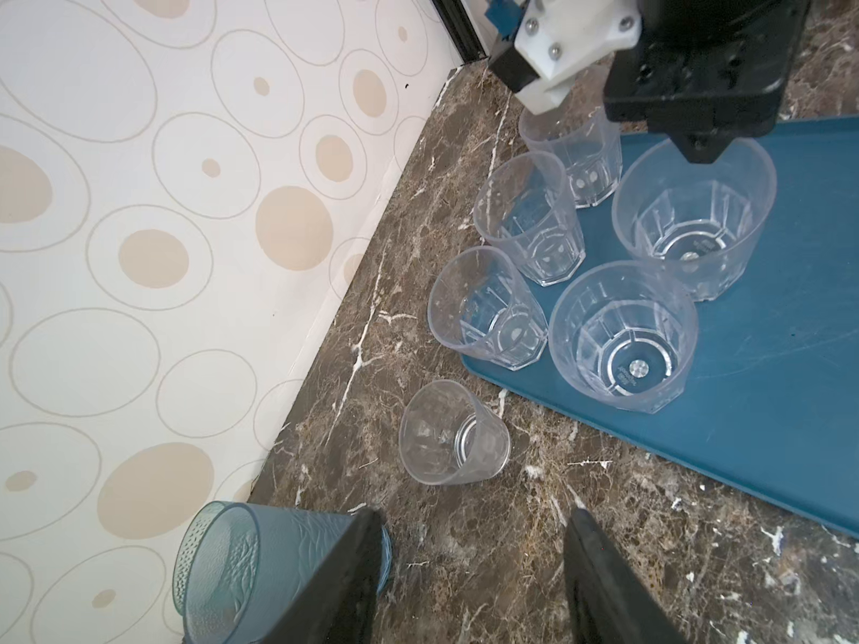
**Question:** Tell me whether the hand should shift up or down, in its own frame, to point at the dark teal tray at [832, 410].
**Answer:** Down

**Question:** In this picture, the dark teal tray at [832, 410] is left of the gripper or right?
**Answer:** Right

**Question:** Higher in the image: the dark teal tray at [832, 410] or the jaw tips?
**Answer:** The dark teal tray at [832, 410]

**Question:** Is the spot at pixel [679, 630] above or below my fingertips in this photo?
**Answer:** Below

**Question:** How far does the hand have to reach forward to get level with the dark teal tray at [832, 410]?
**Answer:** 4.3 inches

